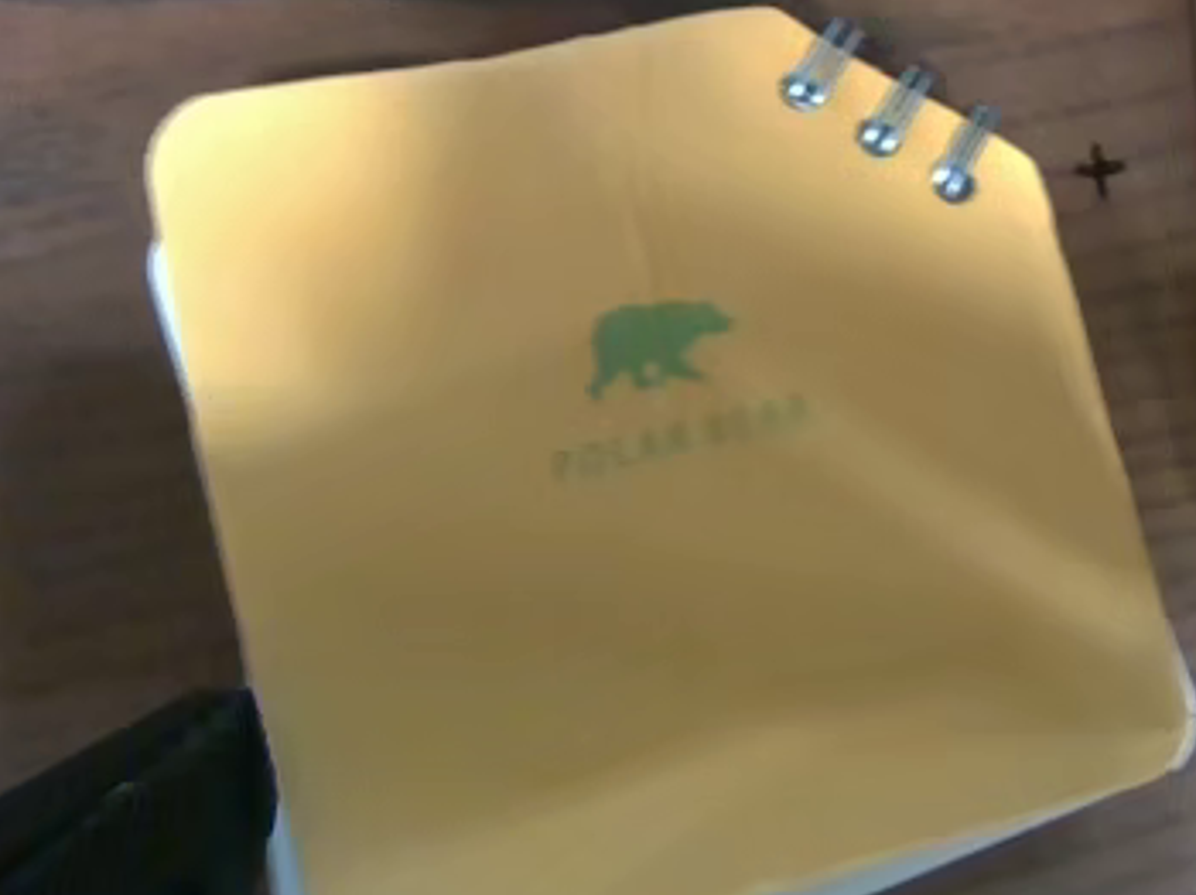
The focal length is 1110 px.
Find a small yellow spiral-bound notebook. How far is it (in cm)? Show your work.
Position in the image: (709, 637)
Edge pixels: (229, 578), (1090, 363)
Span in the image = √((1090 - 229)² + (578 - 363)²) = 887 px
Real span ≈ 9.0 cm
Depth = focal length · real span / span in the image = 1110 · 9.0 / 887 = 11.3 cm
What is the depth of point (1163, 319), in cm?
12.6
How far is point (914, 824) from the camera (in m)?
0.107
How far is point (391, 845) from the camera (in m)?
0.099
